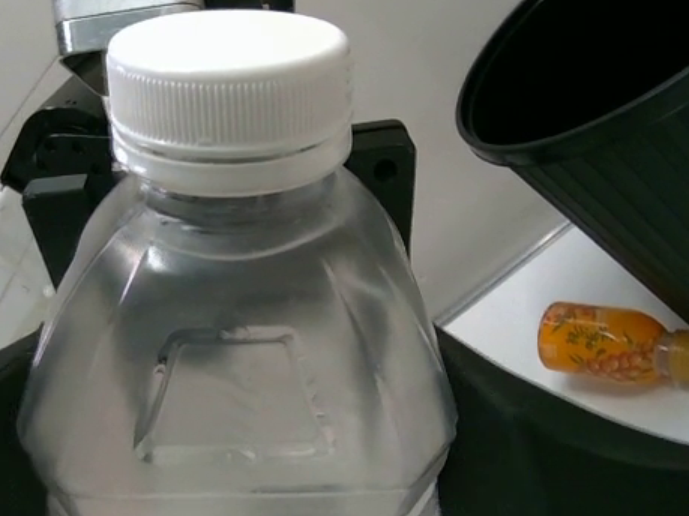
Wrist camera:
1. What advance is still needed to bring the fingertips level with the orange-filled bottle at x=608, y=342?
About 0.167 metres along the axis.
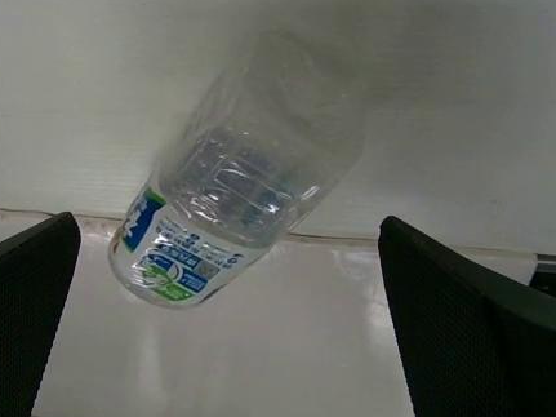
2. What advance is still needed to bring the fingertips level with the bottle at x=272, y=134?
About 0.048 metres along the axis.
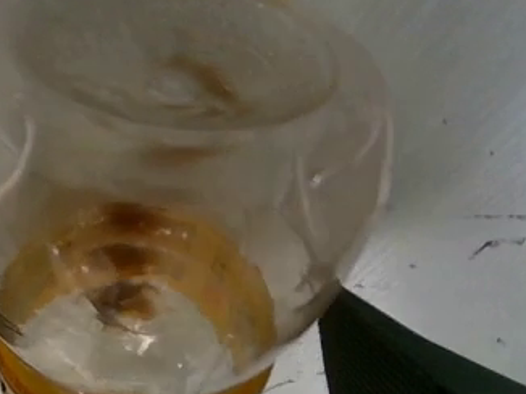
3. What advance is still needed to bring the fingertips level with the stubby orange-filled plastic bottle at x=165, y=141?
About 0.006 metres along the axis.
